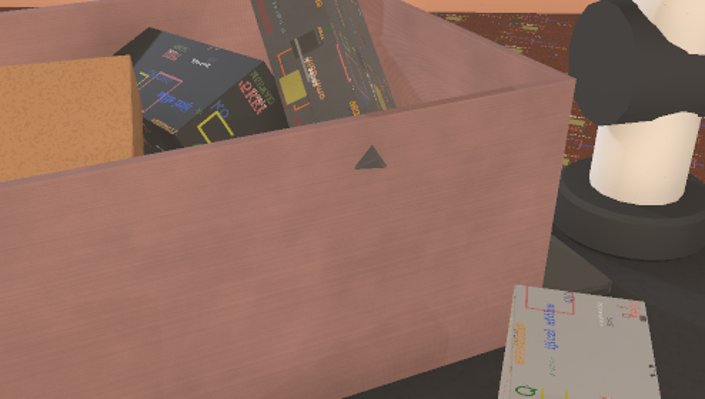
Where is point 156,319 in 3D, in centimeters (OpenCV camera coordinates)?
(-9.4, 5.8, 44.7)

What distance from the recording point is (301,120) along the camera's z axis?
48.8cm

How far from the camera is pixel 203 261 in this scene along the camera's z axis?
447 mm

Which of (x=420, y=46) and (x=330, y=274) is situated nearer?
(x=330, y=274)

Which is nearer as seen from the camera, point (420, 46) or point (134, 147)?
point (134, 147)

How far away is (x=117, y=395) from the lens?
454 mm

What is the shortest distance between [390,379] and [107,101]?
0.748 feet

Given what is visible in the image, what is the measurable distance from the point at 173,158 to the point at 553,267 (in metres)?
0.334

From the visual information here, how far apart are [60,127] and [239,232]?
10.2 cm

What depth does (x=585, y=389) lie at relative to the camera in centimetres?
43.1

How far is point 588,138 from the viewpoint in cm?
265.1

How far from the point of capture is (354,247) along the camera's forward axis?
0.492 m

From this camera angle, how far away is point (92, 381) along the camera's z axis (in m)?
0.443

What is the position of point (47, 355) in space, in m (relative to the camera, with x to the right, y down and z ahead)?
(-0.140, 0.072, 0.424)

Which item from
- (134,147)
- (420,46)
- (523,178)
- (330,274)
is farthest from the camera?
(420,46)

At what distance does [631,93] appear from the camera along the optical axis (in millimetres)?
632

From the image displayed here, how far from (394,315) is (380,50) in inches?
8.93
